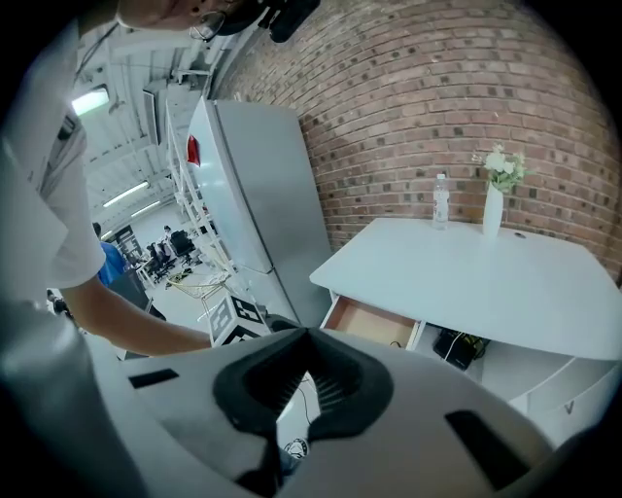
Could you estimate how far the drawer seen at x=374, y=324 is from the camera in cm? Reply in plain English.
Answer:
It's 48.4 cm away.
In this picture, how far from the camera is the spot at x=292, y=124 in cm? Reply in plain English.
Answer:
It's roughly 67.3 cm from the lens.
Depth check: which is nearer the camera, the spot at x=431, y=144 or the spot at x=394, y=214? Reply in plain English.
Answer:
The nearer one is the spot at x=431, y=144.
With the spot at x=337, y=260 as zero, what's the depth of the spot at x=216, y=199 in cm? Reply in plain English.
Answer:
Close to 13.0 cm.
